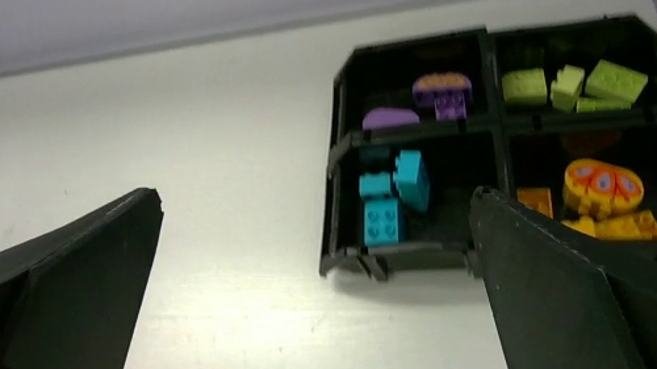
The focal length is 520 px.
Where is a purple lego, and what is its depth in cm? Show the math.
Pixel: (446, 92)
Edge pixels: (414, 96), (471, 96)
Apparent size = 471 - 414 = 57 px
Actual size ~ 6.0 cm
Depth = focal length * actual size / apparent size = 520 * 6.0 / 57 = 54.7 cm
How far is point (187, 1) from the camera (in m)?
0.75
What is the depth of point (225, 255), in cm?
56.0
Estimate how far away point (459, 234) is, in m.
0.49
